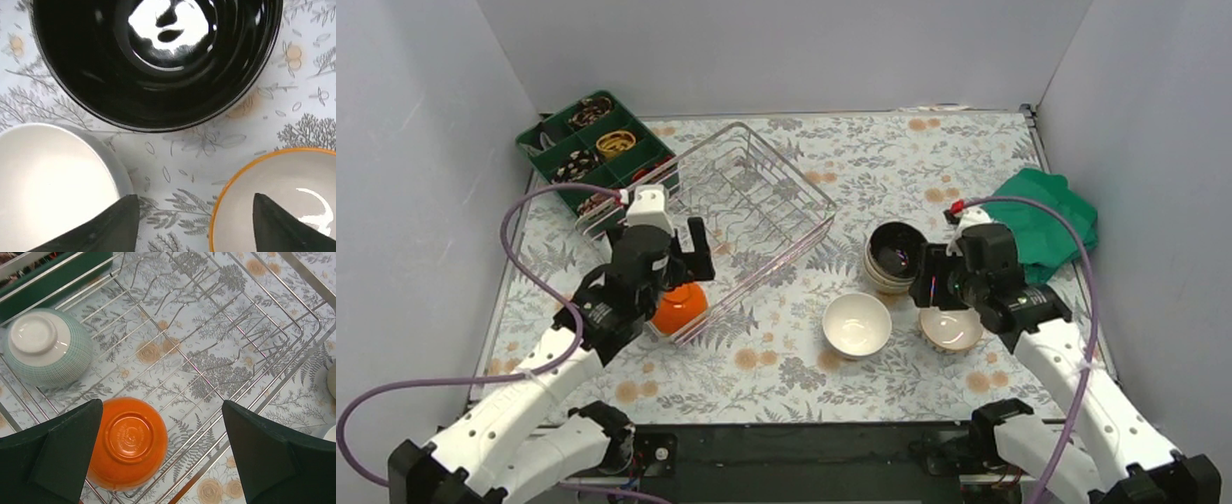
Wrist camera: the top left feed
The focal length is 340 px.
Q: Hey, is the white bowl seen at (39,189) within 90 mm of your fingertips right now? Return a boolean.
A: false
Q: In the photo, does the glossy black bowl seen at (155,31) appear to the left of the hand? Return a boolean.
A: true
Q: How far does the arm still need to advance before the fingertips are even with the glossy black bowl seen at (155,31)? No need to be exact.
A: Estimated 10 cm.
